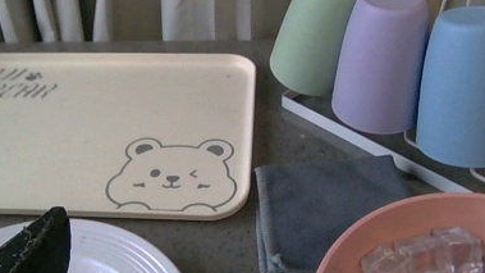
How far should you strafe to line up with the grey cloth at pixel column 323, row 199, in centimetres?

Just about 5.9 centimetres right.

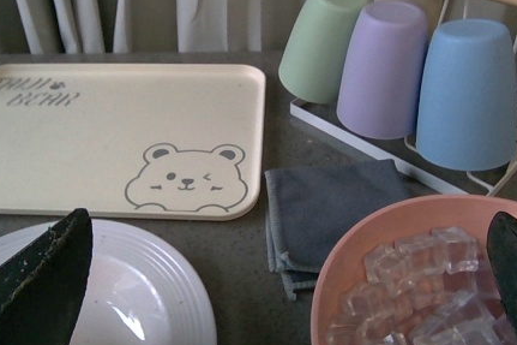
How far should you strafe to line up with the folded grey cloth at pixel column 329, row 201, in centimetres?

Just about 5.9 centimetres right.

